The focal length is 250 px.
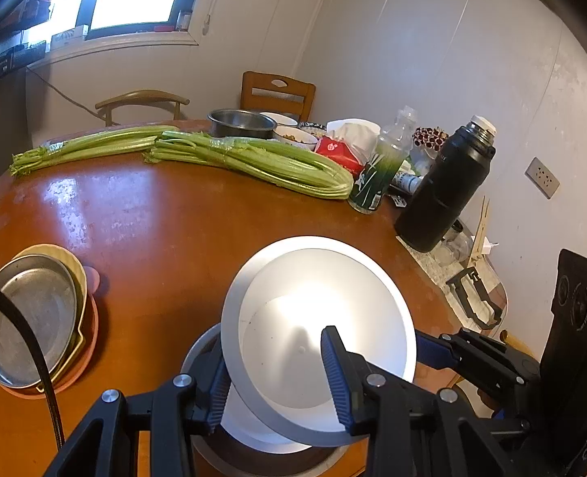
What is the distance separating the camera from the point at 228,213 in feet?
1.20

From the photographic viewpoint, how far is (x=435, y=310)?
35.5cm

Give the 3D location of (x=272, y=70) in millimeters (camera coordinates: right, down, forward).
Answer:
(-109, -1001, 1228)

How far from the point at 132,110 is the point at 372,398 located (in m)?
1.44

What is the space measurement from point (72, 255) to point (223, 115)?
0.50 meters

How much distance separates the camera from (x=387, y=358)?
12.6 cm

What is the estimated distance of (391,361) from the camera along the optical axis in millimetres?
123

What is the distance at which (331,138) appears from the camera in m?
0.52

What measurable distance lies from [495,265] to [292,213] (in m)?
0.66

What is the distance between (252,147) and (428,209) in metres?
0.35

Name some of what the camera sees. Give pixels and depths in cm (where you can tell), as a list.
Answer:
- green bottle [378,176]: 44.0 cm
- black thermos [443,188]: 38.5 cm
- metal pot [240,123]
- round wooden table [154,228]: 29.7 cm

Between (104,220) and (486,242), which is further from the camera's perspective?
(486,242)

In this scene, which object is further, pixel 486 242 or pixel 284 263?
pixel 486 242

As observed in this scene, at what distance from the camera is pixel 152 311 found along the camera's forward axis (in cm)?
21.5

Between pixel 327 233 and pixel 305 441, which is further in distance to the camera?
pixel 327 233

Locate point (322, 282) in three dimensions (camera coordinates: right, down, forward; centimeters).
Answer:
(1.8, 2.7, 15.4)

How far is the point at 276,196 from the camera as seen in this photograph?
438mm

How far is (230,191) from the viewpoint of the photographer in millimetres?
410
